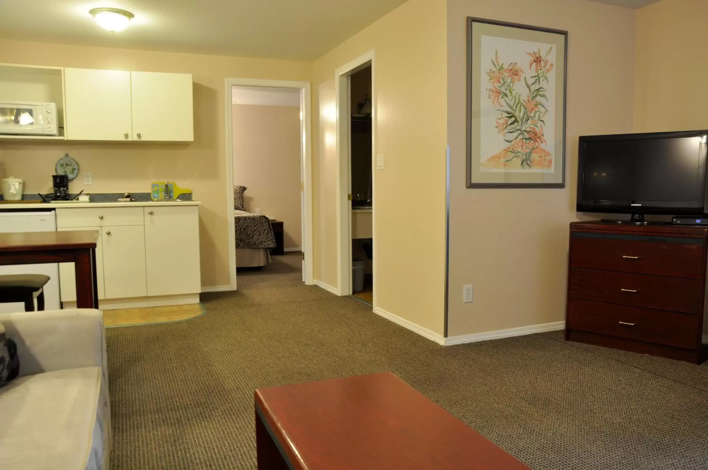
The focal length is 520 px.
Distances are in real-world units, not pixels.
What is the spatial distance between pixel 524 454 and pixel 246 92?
647 centimetres

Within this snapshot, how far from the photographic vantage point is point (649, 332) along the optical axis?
10.1ft

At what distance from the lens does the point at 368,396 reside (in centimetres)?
146

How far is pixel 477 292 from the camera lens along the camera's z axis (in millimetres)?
3381

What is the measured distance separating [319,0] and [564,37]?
1668 millimetres

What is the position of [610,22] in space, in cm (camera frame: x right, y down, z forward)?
(182, -150, 367)

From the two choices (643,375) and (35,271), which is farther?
(35,271)

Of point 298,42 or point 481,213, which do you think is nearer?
point 481,213

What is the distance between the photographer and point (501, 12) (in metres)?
3.29

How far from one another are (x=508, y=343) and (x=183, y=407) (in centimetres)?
203

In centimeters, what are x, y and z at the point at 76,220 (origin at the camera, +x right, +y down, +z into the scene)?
(-223, -12, 416)

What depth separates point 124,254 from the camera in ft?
14.1

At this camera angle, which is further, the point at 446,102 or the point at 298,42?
the point at 298,42

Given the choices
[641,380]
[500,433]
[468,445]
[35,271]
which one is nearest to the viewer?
[468,445]

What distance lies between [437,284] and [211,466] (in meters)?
1.89

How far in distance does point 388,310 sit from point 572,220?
4.89 feet

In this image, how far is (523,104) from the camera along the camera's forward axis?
3.39 metres

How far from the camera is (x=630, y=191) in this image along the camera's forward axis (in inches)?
130

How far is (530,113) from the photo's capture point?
134 inches

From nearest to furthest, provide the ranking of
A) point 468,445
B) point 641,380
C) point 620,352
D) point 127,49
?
point 468,445, point 641,380, point 620,352, point 127,49

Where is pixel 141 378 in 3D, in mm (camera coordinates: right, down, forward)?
(-1124, 759, 2740)

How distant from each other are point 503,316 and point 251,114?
5842 mm

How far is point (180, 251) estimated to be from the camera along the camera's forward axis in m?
4.48
